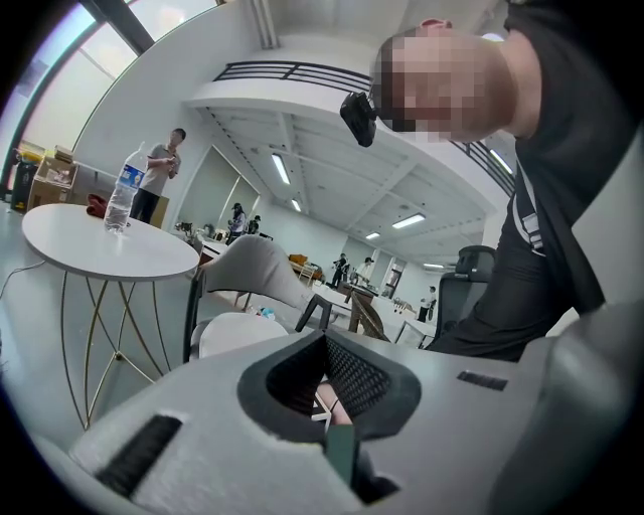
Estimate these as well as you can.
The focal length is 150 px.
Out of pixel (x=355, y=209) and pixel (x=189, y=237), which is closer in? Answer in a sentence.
Pixel (x=189, y=237) is closer.
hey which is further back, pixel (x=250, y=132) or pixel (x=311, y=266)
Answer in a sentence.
Pixel (x=311, y=266) is further.
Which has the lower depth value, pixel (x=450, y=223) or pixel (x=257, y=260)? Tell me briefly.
Looks like pixel (x=257, y=260).
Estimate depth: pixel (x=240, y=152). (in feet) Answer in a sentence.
Its depth is about 11.2 ft.
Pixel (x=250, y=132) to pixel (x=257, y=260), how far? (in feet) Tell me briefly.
Roughly 10.8 ft.
